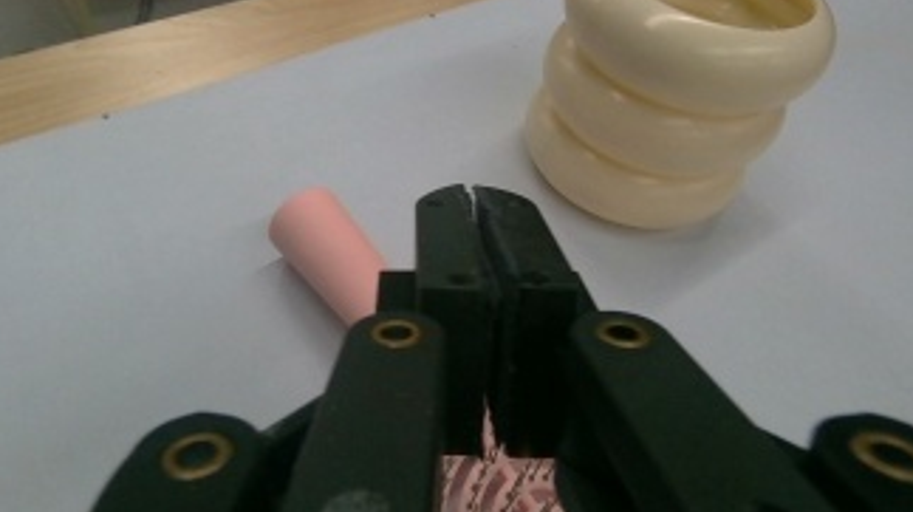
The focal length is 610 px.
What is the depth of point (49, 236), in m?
0.243
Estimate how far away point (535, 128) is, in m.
0.280
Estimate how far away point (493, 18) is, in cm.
38.7
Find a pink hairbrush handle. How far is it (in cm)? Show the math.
Pixel: (320, 241)
Edges: (304, 276), (361, 230)
Apparent size = √((361 − 304)² + (276 − 230)²) = 73 px
Actual size ≈ 2.7 cm
Depth = focal length × actual size / apparent size = 610 × 2.7 / 73 = 22.6 cm
